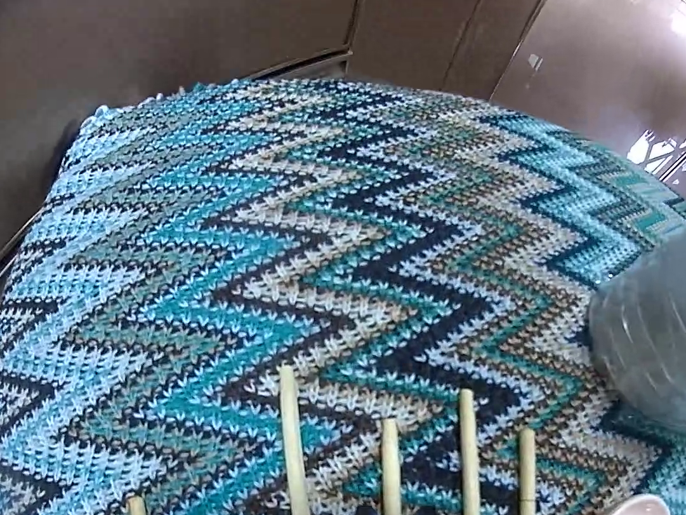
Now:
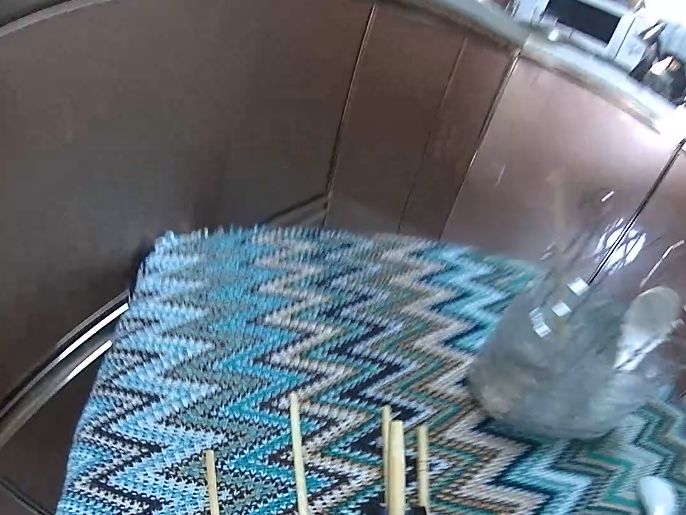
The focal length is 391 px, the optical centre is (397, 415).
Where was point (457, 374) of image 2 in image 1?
[571, 324]
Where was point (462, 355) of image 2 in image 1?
[576, 289]
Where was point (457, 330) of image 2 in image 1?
[562, 245]
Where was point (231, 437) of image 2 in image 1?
[172, 465]
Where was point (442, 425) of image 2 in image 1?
[556, 420]
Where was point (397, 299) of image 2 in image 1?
[469, 184]
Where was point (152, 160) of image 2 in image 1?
[70, 14]
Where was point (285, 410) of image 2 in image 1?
[272, 401]
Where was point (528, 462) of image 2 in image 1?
[660, 477]
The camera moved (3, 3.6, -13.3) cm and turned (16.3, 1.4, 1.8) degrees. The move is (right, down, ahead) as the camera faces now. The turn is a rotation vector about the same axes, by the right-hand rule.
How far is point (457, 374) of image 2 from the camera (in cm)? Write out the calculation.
Same point in image 1: (571, 324)
Lens distortion: too large to triangulate
Depth ~ 31.1 cm
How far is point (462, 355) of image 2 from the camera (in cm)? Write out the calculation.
Same point in image 1: (576, 289)
Lens distortion: too large to triangulate
Depth ~ 32.5 cm
